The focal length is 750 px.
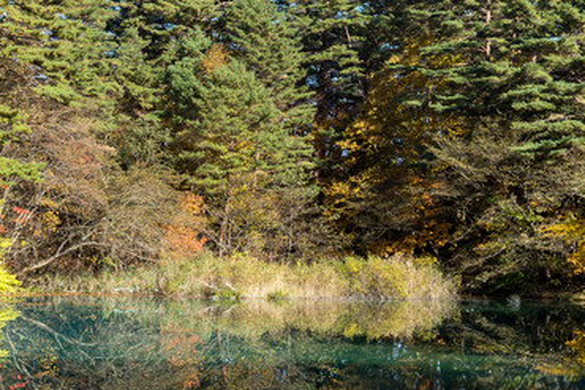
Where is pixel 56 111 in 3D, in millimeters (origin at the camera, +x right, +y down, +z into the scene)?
(-8654, -3067, 27211)

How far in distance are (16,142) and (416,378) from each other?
1892 centimetres

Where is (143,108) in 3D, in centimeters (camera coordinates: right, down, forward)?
(-729, -424, 3642)

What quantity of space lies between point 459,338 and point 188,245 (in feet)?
52.7

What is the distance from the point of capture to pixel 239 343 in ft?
50.9

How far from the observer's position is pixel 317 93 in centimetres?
4127

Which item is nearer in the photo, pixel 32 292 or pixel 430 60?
pixel 32 292

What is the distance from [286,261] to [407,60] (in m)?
10.9

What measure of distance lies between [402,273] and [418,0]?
17.4 m

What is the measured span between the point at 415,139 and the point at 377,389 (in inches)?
938

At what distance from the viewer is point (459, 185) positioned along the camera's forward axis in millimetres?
30450

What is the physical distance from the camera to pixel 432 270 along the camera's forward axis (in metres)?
27.8

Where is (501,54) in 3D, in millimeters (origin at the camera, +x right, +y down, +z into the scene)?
(8550, -5759, 31221)

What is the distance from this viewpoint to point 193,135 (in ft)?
108

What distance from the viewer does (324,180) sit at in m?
38.3

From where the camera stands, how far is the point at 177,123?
35.3 metres

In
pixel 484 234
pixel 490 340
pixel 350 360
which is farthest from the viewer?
pixel 484 234

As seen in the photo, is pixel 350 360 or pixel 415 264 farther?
pixel 415 264

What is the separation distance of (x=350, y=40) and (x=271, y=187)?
37.3ft

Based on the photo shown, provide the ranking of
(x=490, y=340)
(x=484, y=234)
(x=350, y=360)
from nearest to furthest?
(x=350, y=360), (x=490, y=340), (x=484, y=234)

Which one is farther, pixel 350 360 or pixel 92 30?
pixel 92 30

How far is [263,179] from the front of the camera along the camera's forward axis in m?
33.2

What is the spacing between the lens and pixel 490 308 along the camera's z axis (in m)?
25.3
